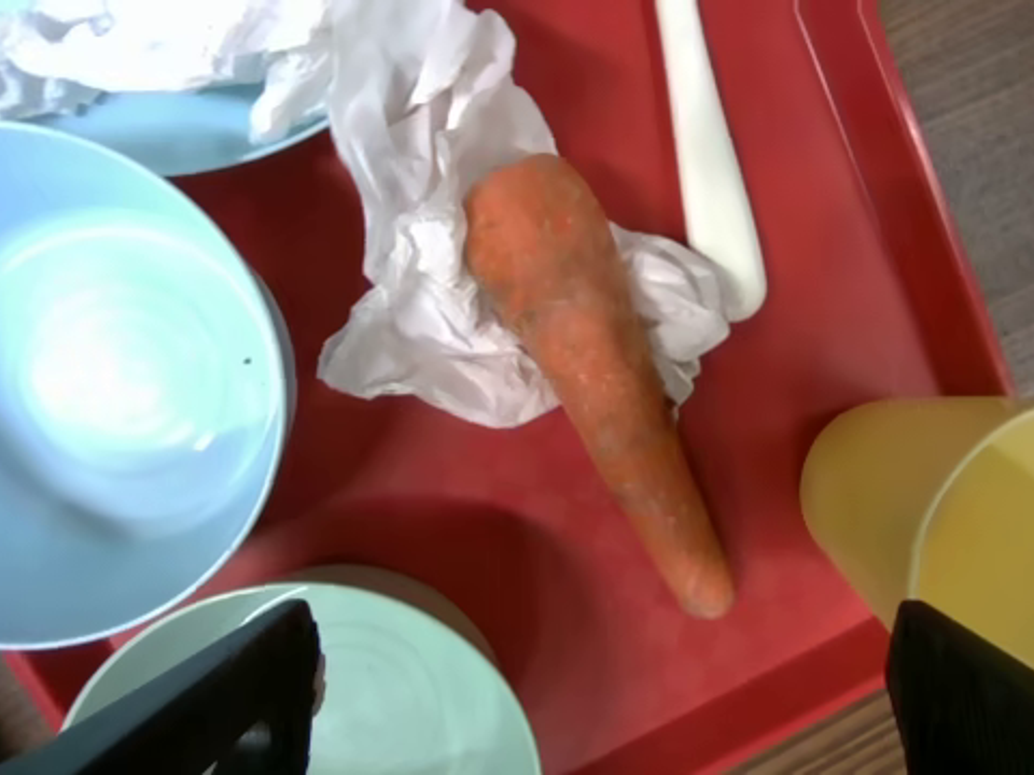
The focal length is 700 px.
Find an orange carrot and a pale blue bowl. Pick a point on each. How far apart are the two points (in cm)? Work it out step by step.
Orange carrot: at (599, 369), depth: about 18.4 cm
Pale blue bowl: at (80, 388), depth: about 19.9 cm
Offset in the image plane: about 15.0 cm
Depth offset = 19.9 - 18.4 = 1.5 cm
Straight-line distance = sqrt(offset in the image plane^2 + depth offset^2) = sqrt(15.0^2 + 1.5^2) = 15.1 cm
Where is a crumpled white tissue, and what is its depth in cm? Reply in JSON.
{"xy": [427, 216], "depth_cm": 17.3}
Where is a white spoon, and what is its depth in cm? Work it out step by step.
Position in the image: (707, 149)
Edge pixels: (680, 165), (732, 152)
Size in the image = sqrt((732 - 680)^2 + (165 - 152)^2) = 54 px
True size: about 1.6 cm
Depth = focal length * true size / size in the image = 700 * 1.6 / 54 = 20.7 cm
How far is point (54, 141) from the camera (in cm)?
14.9
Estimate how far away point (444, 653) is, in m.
0.213
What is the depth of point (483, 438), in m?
0.214
